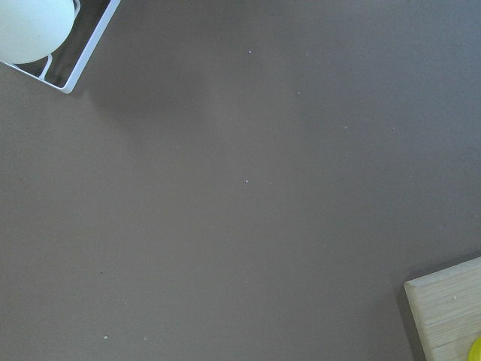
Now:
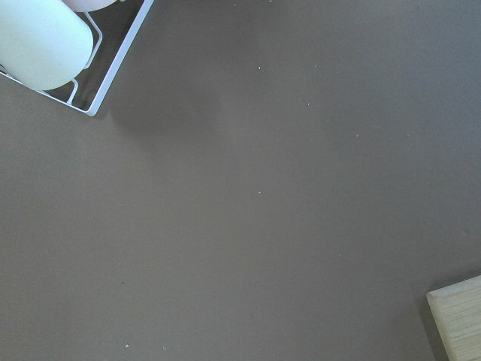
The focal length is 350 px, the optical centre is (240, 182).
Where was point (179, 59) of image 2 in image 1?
[165, 36]
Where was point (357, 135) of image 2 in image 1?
[345, 127]
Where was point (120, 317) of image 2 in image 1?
[99, 308]
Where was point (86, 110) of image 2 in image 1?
[62, 87]
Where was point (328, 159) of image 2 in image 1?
[317, 149]
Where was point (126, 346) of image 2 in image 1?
[105, 337]
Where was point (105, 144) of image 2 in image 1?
[82, 125]
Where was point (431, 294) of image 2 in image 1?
[408, 284]
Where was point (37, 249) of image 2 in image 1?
[5, 236]
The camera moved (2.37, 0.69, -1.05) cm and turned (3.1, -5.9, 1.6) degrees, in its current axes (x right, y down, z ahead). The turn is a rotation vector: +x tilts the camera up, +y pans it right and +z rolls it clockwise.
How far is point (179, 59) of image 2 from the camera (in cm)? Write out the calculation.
Same point in image 1: (165, 36)
Lens distortion: small
Without the rotation = (165, 36) rotated by (-3.1, 5.9, -1.6) degrees = (200, 62)
Parallax in x = 200 - 179 = 21 px
Pixels from centre = 200 - 240 = -40 px
Depth = (focal length * move right - pixels from centre * move ahead) / parallax = (350 * 2.37 - (-40) * (-1.05)) / 21 = (829.5 - 42) / 21 = 787.5 / 21 = 37.5 cm
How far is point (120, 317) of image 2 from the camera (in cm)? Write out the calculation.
Same point in image 1: (99, 308)
Lens distortion: small
Without the rotation = (99, 308) rotated by (-3.1, 5.9, -1.6) degrees = (141, 328)
Parallax in x = 141 - 120 = 21 px
Pixels from centre = 141 - 240 = -99 px
Depth = (focal length * move right - pixels from centre * move ahead) / parallax = (350 * 2.37 - (-99) * (-1.05)) / 21 = (829.5 - 103.95) / 21 = 725.55 / 21 = 34.5 cm
